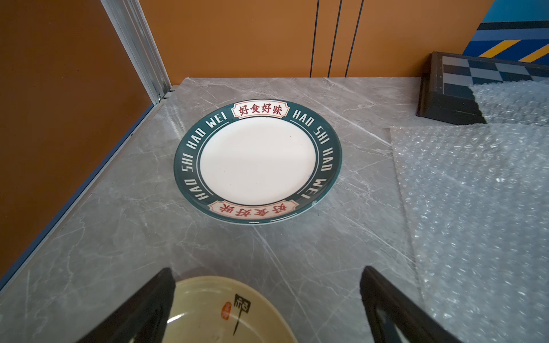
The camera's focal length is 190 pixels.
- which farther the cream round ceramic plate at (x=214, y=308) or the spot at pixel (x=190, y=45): spot at pixel (x=190, y=45)
